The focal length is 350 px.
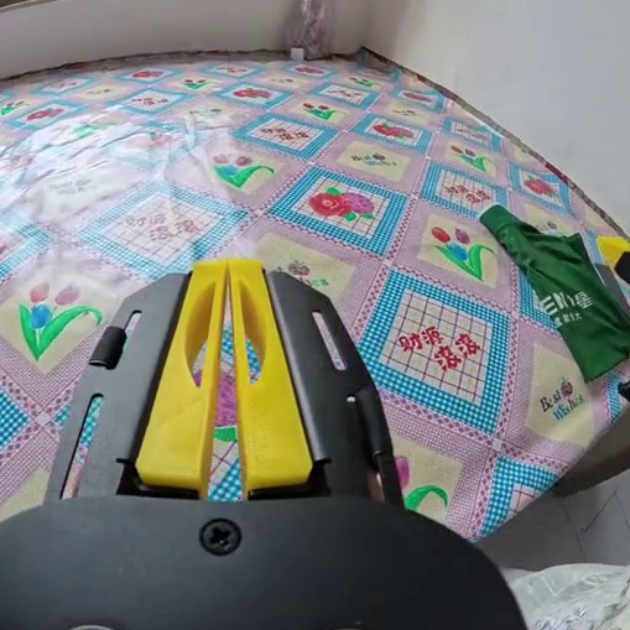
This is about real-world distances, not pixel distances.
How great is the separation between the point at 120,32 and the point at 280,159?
141.1 centimetres

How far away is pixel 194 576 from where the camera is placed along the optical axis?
1.71 inches

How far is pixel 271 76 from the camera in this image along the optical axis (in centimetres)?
131.8

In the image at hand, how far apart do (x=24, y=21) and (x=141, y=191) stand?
5.105ft

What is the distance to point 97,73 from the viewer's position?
113.2 centimetres

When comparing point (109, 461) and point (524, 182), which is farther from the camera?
point (524, 182)

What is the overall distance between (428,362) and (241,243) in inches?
15.03

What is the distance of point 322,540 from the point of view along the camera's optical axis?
5.2 cm

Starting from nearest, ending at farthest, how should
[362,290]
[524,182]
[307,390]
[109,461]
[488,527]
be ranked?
1. [109,461]
2. [307,390]
3. [488,527]
4. [362,290]
5. [524,182]

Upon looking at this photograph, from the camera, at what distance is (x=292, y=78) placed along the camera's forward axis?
134.0cm

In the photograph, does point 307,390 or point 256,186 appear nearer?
point 307,390

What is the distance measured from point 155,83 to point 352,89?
2.826 ft

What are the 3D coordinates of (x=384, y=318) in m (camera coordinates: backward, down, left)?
(-0.579, 0.007, -0.115)

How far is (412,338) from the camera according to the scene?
22.29 inches

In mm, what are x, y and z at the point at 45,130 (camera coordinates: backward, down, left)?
(-761, -575, 828)

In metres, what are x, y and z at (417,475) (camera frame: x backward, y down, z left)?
(-0.435, 0.211, -0.142)

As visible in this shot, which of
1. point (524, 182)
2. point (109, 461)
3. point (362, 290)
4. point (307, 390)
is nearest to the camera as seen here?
point (109, 461)

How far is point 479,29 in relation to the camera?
3.780ft

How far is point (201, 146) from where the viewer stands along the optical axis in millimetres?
816

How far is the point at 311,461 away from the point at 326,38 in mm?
2185

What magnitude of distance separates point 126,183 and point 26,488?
646 millimetres

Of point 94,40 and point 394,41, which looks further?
point 394,41

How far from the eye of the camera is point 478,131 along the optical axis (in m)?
1.30
